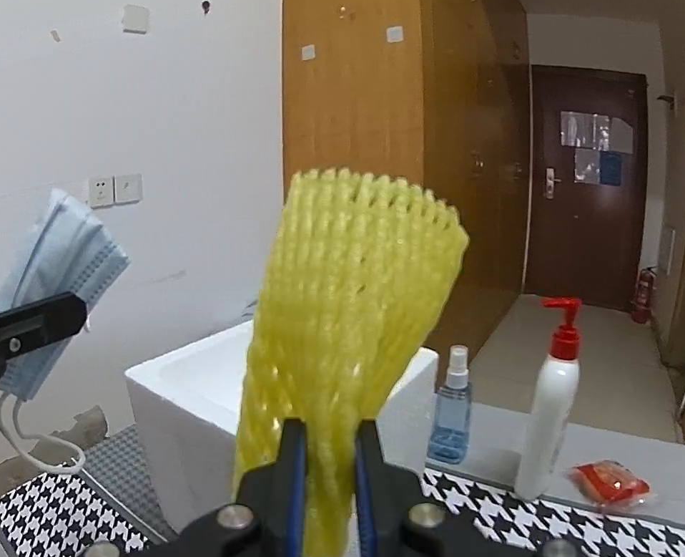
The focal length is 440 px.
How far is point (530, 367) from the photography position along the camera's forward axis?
2274 mm

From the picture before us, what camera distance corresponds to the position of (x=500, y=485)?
0.39 meters

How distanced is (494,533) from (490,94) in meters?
2.25

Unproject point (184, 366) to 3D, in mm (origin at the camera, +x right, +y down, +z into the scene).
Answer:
(-123, 67, 321)

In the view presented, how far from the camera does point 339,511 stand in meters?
0.11

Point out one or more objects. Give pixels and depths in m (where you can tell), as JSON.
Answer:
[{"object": "yellow foam net sleeve", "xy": [342, 318]}, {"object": "small red packet", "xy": [610, 485], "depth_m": 0.336}, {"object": "white pump bottle", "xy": [553, 404], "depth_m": 0.338}, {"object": "small blue spray bottle", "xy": [451, 404], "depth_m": 0.426}]

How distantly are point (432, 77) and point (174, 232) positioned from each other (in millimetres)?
1000

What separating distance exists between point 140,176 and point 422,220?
1238 mm

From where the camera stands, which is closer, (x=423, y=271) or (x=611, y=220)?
(x=423, y=271)

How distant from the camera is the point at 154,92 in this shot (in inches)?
44.94

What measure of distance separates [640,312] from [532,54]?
231.4 cm

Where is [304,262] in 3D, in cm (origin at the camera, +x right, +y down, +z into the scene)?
(-1.0, -0.4, 11.8)

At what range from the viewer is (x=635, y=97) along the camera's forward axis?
9.124 feet

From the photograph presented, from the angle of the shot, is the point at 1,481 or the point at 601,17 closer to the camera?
the point at 1,481

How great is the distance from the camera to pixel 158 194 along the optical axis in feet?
4.01

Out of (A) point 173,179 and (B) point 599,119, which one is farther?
(B) point 599,119

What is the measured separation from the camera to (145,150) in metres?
1.16

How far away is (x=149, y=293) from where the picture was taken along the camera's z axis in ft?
4.07
